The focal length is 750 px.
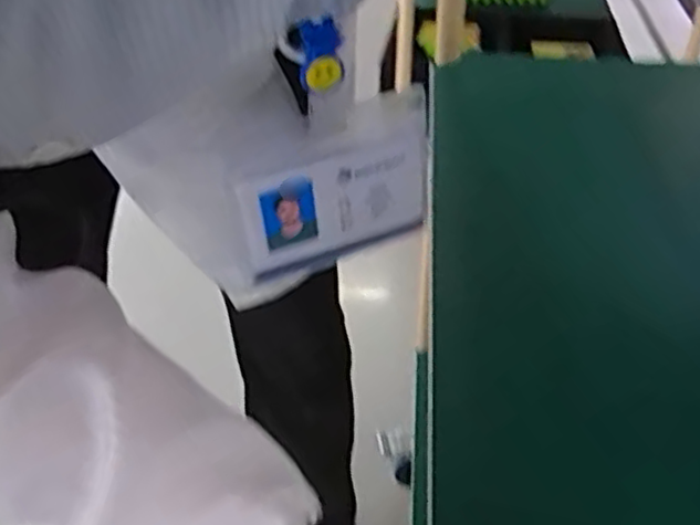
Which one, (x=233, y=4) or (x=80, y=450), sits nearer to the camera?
(x=233, y=4)

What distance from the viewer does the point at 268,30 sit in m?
0.29

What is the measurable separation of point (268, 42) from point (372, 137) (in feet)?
0.22

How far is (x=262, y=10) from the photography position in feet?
0.94

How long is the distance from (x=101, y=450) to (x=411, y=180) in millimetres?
186

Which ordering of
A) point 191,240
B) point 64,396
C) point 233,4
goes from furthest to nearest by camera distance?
point 191,240 > point 64,396 > point 233,4

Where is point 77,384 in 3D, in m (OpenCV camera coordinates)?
(-0.114, 0.051, 0.319)

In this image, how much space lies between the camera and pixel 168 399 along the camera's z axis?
0.34 meters

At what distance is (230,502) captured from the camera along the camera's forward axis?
328 millimetres

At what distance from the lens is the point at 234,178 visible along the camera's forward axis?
1.077 ft

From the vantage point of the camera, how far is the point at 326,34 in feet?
0.98

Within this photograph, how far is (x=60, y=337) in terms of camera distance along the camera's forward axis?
324mm

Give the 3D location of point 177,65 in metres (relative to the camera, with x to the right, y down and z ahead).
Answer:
(-0.073, -0.084, 0.318)

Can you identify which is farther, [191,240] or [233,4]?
[191,240]

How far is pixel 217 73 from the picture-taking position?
12.76 inches

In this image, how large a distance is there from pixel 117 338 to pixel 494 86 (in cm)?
53.9

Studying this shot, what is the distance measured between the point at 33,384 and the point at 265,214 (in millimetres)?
121

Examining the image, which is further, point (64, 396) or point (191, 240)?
point (191, 240)

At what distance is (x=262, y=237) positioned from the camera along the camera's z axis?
35.2 cm

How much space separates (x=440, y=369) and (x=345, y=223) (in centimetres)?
16.9

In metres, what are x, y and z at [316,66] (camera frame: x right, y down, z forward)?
(-0.014, -0.080, 0.306)

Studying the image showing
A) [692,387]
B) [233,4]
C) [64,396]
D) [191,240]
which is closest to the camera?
[233,4]

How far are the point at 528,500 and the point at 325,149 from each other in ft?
0.83
